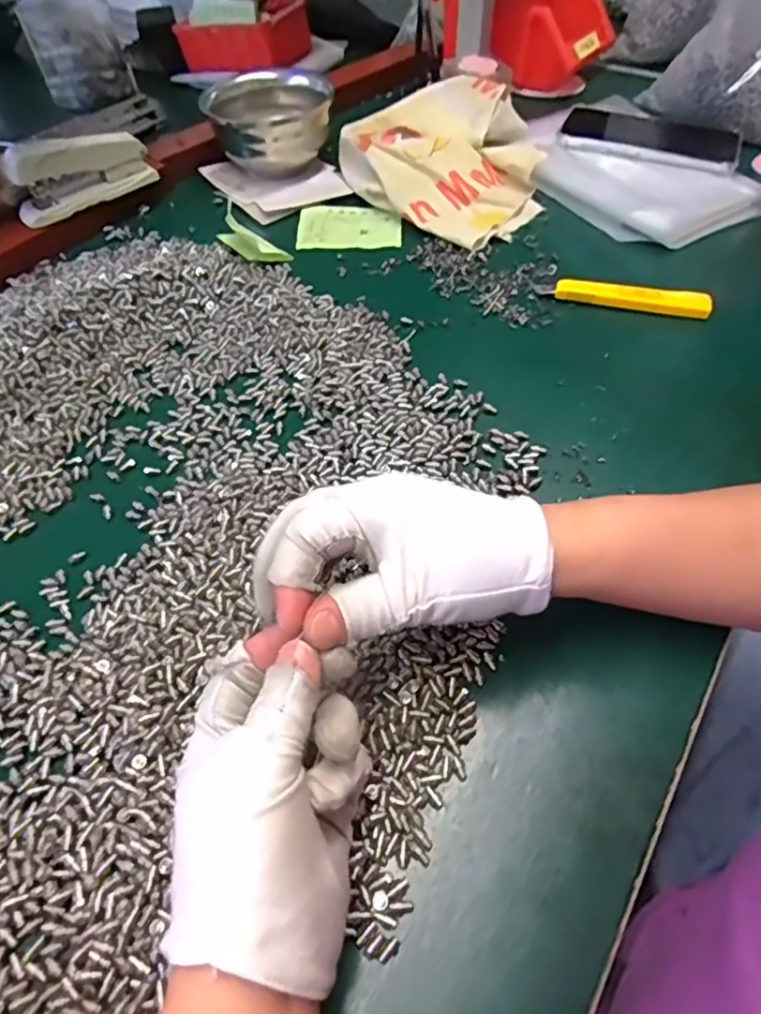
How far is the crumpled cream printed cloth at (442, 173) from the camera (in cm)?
56.9
